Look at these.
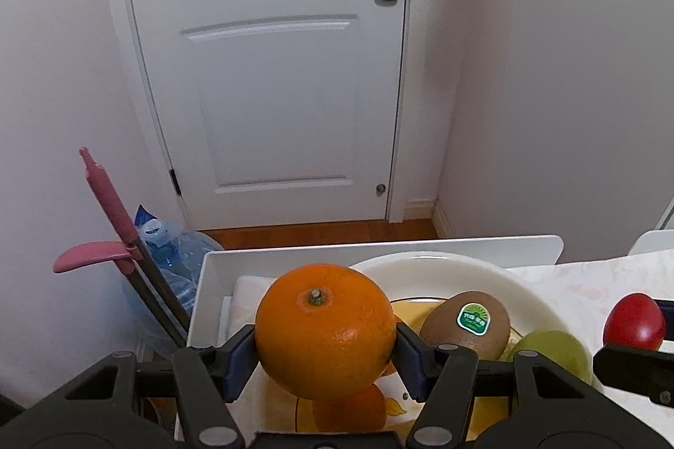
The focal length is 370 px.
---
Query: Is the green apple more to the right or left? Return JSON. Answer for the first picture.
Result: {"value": "right"}
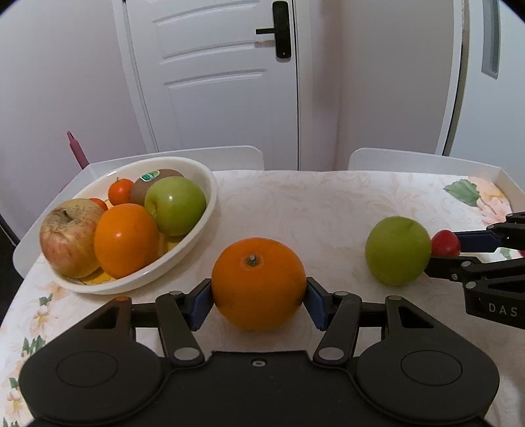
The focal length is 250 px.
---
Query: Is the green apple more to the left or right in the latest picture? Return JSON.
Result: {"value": "right"}
